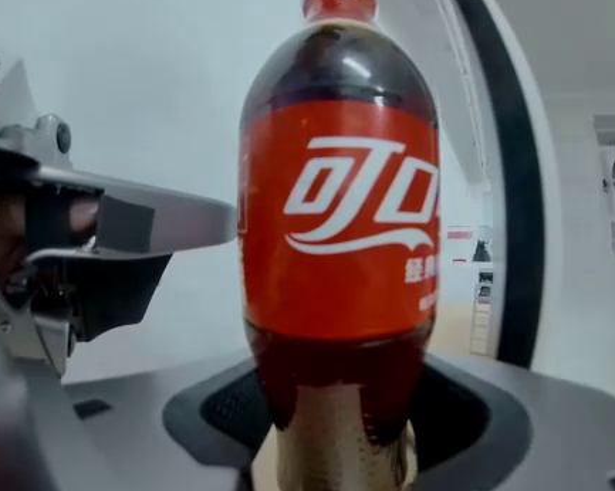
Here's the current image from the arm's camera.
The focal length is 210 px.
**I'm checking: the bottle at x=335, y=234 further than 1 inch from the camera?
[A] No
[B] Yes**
[B] Yes

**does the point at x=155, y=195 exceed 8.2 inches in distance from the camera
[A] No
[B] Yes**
[A] No

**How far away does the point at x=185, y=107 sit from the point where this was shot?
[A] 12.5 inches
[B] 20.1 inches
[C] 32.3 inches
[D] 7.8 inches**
[A] 12.5 inches

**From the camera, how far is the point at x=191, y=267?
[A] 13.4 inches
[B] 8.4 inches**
[A] 13.4 inches

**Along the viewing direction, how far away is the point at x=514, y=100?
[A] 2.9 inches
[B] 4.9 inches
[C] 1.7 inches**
[A] 2.9 inches

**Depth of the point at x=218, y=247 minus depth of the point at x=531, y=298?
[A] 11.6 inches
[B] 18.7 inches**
[A] 11.6 inches

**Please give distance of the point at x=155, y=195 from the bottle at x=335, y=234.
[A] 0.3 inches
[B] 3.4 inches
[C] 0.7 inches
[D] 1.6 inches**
[B] 3.4 inches

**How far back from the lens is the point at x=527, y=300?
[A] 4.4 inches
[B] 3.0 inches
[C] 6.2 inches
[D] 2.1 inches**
[B] 3.0 inches

